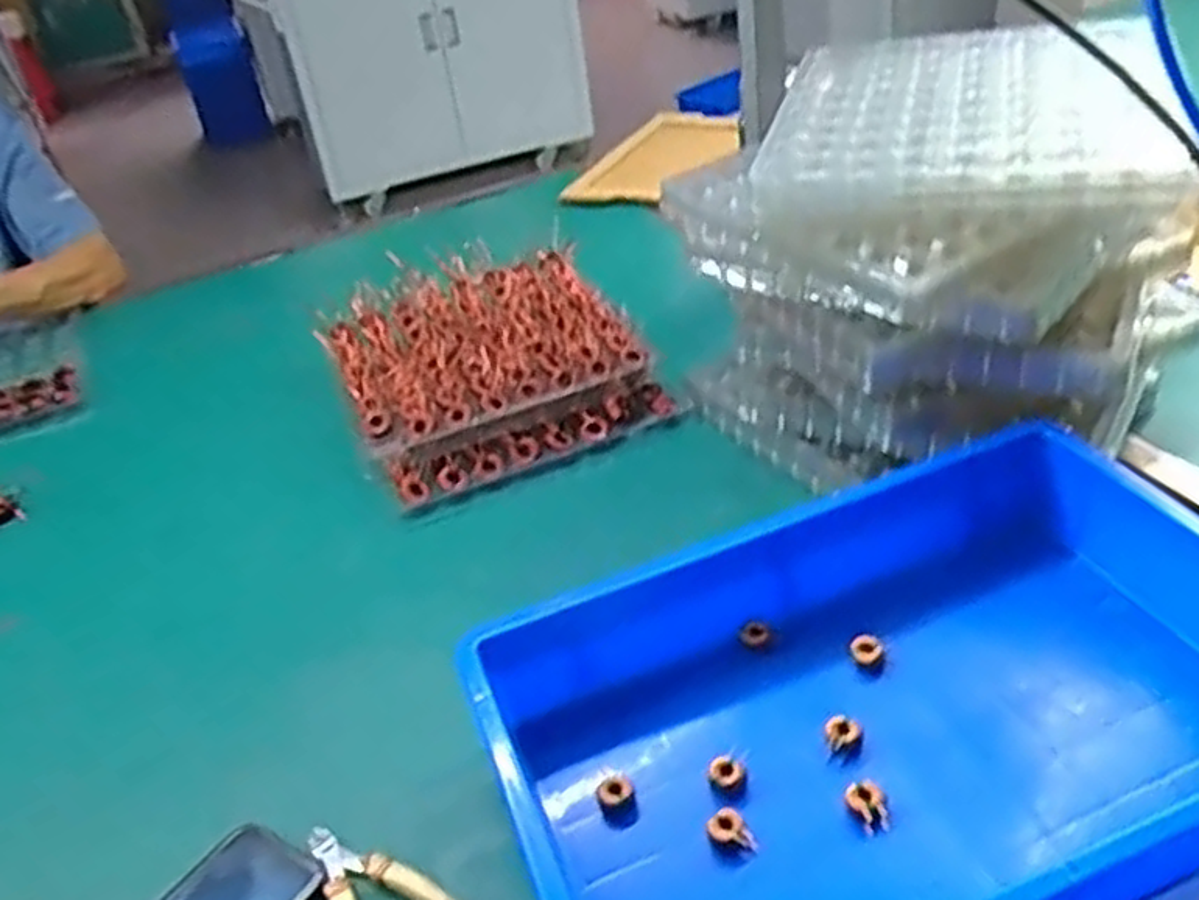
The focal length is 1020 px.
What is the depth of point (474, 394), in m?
0.99
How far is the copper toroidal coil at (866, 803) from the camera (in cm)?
57.7
